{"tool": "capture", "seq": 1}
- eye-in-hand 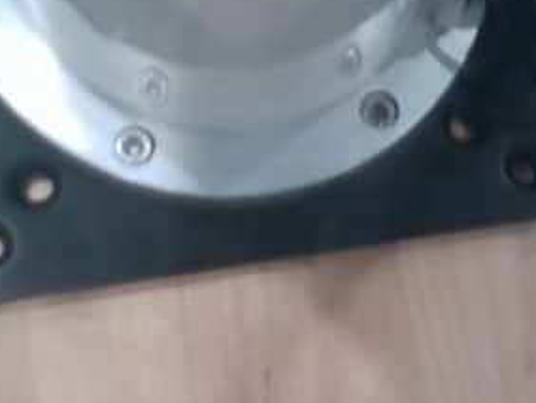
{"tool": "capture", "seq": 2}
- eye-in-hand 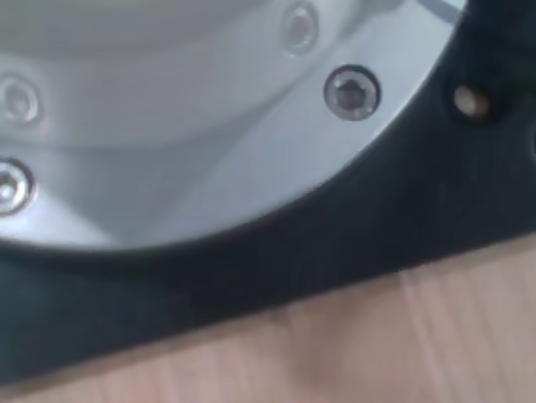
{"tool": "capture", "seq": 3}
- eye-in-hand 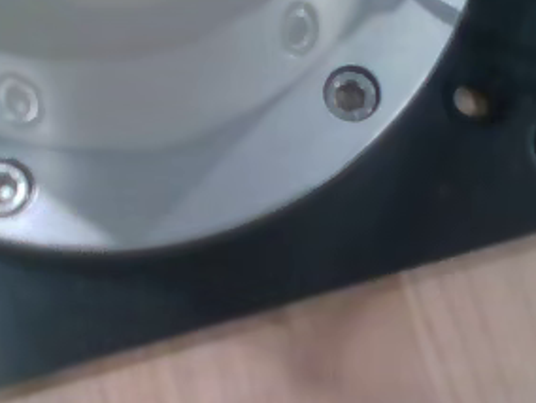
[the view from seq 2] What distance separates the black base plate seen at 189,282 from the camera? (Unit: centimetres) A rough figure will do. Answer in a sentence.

I'd estimate 18cm.

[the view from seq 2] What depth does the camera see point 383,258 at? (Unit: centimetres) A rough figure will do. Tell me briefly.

Somewhere near 19cm.

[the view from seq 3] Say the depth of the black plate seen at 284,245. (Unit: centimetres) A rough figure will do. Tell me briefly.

Looks like 19cm.

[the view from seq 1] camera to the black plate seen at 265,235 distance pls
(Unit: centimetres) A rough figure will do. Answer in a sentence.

Its depth is about 26cm.

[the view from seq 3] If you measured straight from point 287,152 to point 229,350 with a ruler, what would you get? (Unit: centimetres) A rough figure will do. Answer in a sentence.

They're about 3cm apart.

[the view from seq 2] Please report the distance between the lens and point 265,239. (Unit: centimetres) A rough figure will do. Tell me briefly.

19cm from the camera.

